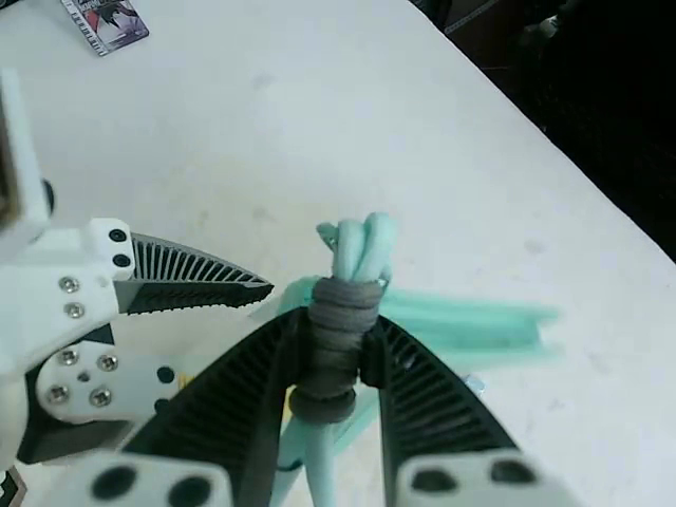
Work out how far point column 399, row 116 is from the camera's viewpoint.
1: 92cm
2: 23cm
3: 46cm
Answer: 3: 46cm
the depth at point column 355, row 147?
1: 27cm
2: 115cm
3: 44cm
4: 71cm
Answer: 3: 44cm
If you stretched a string from point column 435, row 82 straight to point column 154, row 81, how long would it be?
1: 27cm
2: 18cm
3: 9cm
4: 13cm
Answer: 1: 27cm
What's the spatial distance between point column 399, row 116 and point column 383, row 95? Roughly is fine.
Answer: 3cm
